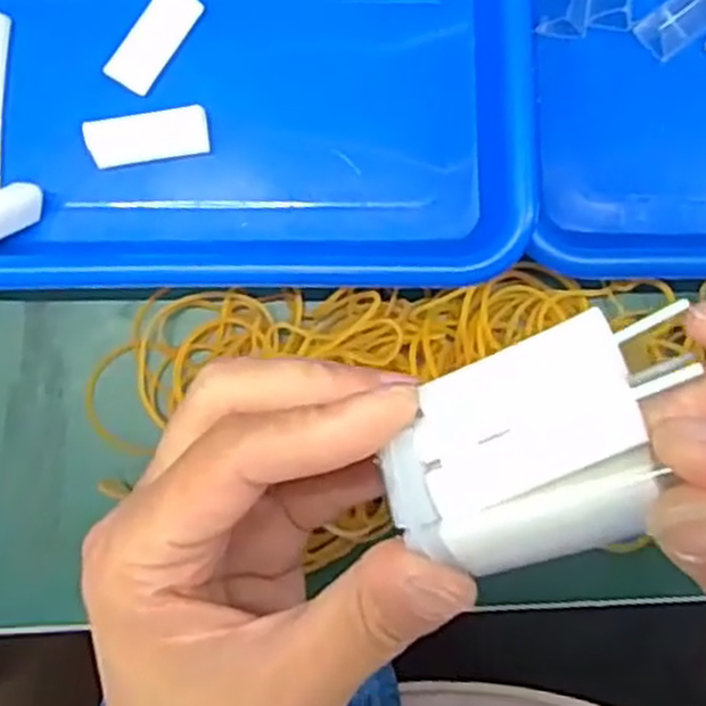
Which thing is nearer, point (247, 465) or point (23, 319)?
point (247, 465)

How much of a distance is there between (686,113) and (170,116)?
0.693 feet

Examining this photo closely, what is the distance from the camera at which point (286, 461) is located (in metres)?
0.187

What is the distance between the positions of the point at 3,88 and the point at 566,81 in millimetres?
233

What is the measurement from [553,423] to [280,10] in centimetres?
24.8

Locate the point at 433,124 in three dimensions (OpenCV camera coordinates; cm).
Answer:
(3.3, -9.4, 33.7)

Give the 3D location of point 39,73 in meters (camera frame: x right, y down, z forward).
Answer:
(-0.130, -0.116, 0.341)

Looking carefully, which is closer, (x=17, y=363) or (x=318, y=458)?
(x=318, y=458)

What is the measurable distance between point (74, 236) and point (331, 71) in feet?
0.406

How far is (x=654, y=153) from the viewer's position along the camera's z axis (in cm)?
33.8

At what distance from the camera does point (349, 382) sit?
0.653 ft

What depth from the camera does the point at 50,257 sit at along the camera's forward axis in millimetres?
328

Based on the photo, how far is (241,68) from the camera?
13.49 inches

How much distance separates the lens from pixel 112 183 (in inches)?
13.20

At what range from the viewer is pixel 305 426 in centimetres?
18.5

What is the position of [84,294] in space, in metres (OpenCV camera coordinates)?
(-0.104, -0.024, 0.334)

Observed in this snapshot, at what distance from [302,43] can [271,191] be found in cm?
6.8

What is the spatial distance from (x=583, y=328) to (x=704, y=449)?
42 millimetres

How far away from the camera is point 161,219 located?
1.101ft

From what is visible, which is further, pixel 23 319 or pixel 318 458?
pixel 23 319

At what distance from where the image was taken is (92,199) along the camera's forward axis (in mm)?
335
